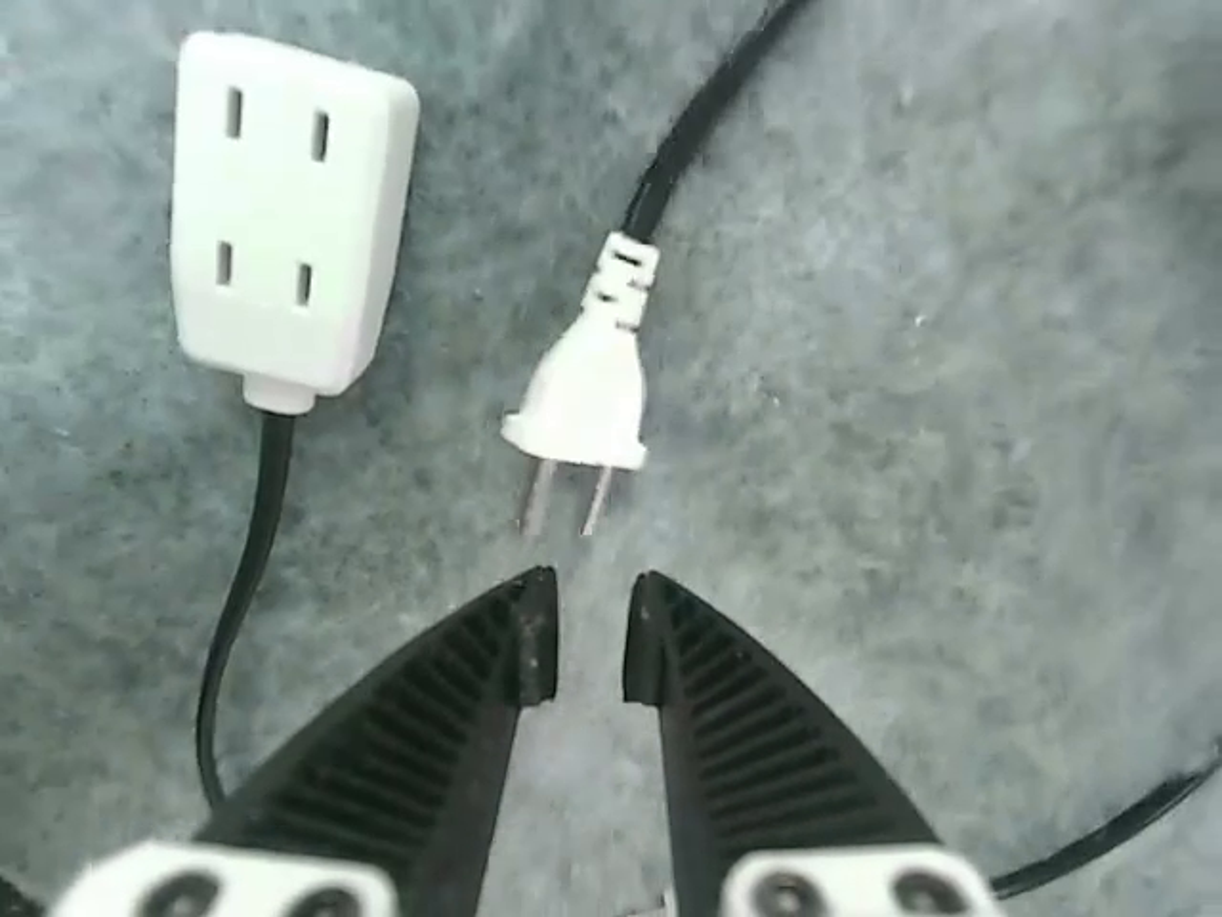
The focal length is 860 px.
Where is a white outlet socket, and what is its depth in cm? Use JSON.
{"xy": [289, 201], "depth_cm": 12.7}
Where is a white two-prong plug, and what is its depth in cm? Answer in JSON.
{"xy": [583, 402], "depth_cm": 14.6}
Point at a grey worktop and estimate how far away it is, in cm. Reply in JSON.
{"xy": [993, 383], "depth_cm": 15.7}
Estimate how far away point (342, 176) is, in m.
0.125
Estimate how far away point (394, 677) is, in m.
0.096
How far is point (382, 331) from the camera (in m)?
0.155
